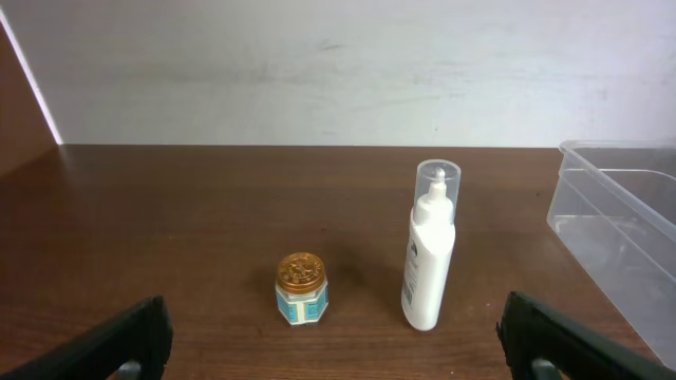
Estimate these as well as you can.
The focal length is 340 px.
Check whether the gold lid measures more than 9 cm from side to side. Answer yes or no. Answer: No.
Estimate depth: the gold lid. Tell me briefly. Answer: The z-distance from the camera to the gold lid is 27.4 cm.
